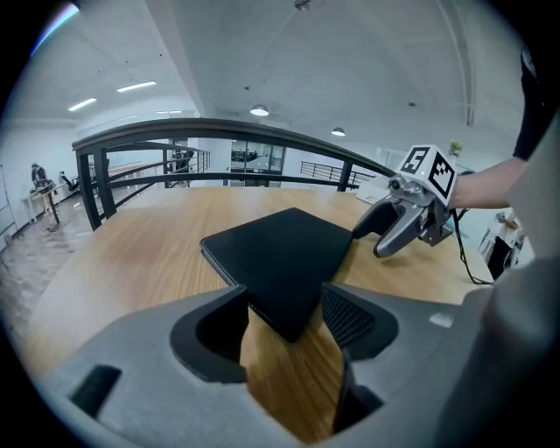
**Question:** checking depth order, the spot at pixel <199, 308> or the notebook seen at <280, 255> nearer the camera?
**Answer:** the spot at pixel <199, 308>

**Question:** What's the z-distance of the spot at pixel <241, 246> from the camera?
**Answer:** 0.135 m

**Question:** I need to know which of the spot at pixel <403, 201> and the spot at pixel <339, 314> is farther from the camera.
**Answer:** the spot at pixel <403, 201>

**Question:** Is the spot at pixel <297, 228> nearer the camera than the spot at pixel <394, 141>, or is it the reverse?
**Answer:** the spot at pixel <297, 228>

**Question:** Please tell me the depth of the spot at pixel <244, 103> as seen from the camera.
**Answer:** 3.906 m

